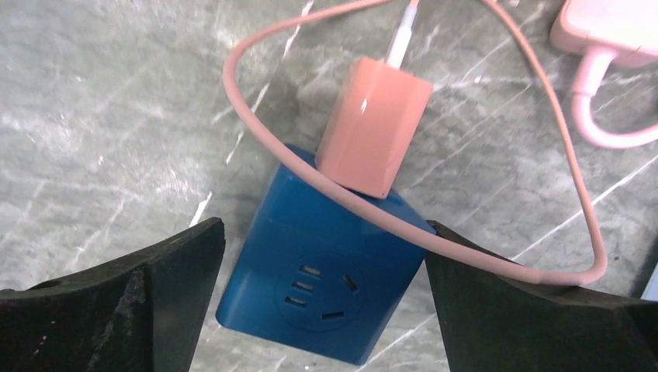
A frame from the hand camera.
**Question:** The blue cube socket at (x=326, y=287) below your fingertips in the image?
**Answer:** yes

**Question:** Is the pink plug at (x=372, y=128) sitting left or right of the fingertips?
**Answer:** right

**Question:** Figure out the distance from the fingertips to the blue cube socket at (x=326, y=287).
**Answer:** 0.039 meters

